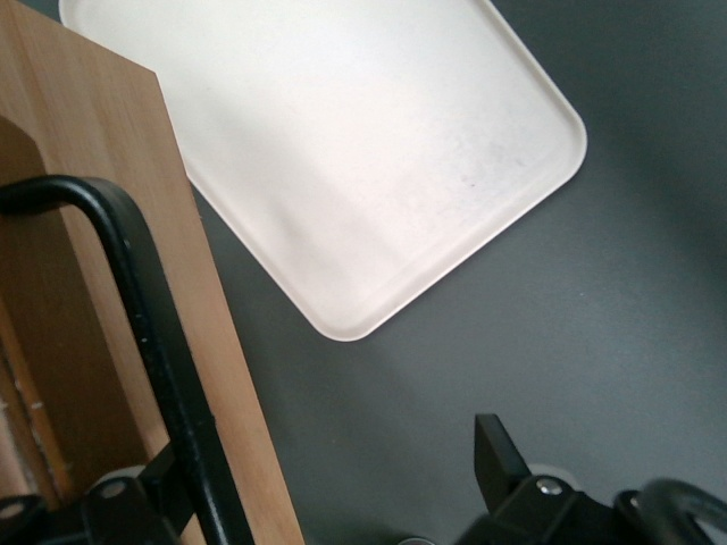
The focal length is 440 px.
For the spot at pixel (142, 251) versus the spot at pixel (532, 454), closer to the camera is the spot at pixel (142, 251).
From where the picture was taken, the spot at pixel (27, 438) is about 4.4 inches away.
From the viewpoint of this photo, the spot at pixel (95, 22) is 14.4 inches away.
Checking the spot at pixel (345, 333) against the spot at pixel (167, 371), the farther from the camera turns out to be the spot at pixel (345, 333).
